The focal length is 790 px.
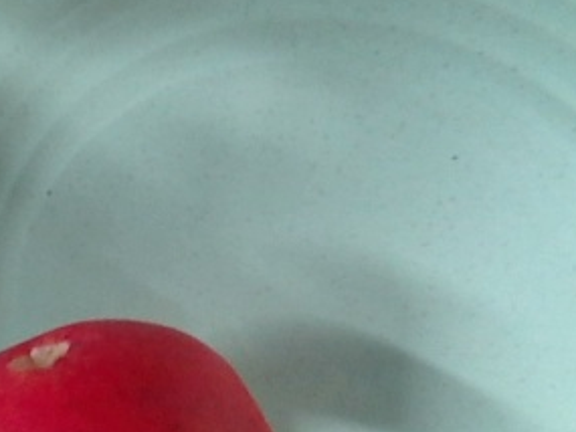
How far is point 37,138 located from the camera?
0.169 metres

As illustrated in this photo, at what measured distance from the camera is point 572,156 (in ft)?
0.519

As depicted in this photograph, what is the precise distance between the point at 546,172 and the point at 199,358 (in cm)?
7.7

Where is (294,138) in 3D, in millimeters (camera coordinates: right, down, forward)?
(1, -16, 165)

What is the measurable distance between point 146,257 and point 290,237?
0.110 feet

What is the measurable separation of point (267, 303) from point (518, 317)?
5.2 cm

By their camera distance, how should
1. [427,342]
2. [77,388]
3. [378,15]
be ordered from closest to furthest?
[77,388] < [378,15] < [427,342]

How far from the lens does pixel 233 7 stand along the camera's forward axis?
6.13 inches

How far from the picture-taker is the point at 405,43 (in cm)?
15.6

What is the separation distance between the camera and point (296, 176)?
0.167 metres

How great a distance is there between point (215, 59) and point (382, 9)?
3.4 cm

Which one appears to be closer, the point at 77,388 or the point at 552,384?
the point at 77,388

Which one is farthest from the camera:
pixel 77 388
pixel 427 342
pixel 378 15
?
pixel 427 342

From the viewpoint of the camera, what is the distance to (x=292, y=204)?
0.169 m

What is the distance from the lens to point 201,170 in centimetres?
17.0

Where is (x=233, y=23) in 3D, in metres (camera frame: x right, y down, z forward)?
(-0.011, -0.039, 0.157)

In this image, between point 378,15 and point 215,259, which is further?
point 215,259

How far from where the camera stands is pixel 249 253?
174mm

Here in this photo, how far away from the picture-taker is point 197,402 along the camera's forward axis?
0.392 ft

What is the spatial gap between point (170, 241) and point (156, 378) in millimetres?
60

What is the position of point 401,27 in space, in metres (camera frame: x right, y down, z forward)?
(0.021, -0.036, 0.155)

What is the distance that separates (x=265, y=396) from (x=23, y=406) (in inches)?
3.22

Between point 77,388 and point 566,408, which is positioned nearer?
point 77,388
